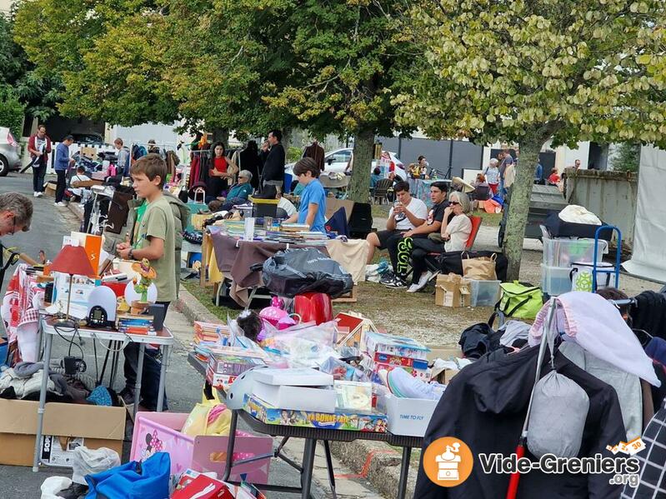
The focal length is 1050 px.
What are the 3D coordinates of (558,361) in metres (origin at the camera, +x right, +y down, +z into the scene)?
(0.88, 0.44, 4.11)

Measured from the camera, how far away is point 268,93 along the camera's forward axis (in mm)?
19922

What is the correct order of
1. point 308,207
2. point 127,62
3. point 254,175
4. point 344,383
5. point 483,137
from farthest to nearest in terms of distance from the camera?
point 127,62 → point 254,175 → point 483,137 → point 308,207 → point 344,383

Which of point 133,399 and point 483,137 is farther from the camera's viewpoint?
point 483,137

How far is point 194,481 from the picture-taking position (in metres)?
5.34

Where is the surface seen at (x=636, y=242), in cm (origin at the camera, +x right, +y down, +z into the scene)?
(552, -14, 1915)

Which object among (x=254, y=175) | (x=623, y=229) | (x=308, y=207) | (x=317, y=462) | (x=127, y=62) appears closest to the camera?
(x=317, y=462)

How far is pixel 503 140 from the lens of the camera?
18874 mm

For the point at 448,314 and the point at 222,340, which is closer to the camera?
the point at 222,340

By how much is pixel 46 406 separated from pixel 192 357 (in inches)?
41.4

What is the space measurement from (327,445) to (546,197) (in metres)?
17.8

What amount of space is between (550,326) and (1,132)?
33.4 meters

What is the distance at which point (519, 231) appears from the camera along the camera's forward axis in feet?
52.1

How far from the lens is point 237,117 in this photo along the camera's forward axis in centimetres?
2195

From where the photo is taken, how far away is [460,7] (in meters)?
16.0

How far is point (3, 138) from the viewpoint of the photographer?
34629 millimetres

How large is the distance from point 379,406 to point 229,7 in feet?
49.7

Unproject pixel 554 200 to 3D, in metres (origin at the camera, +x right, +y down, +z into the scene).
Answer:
(4.83, -1.07, 22.94)

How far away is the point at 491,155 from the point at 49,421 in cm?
4569

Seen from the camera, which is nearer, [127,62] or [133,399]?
[133,399]

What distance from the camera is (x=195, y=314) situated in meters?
12.4

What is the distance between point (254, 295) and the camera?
11.9m

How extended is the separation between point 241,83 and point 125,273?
11.6 metres
